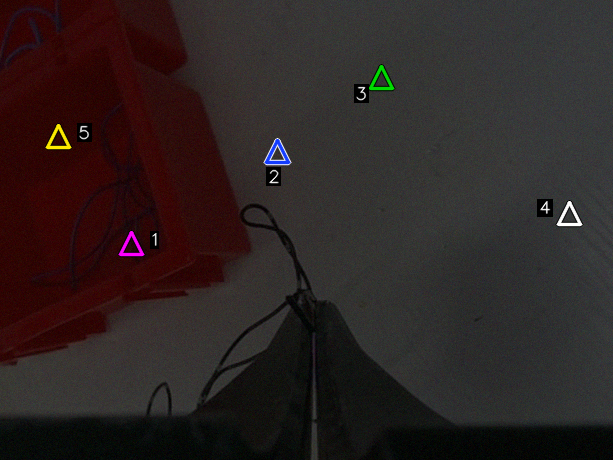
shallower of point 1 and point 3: Point 3
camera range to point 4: 26 cm
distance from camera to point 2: 32 cm
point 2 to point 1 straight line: 11 cm
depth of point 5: 33 cm
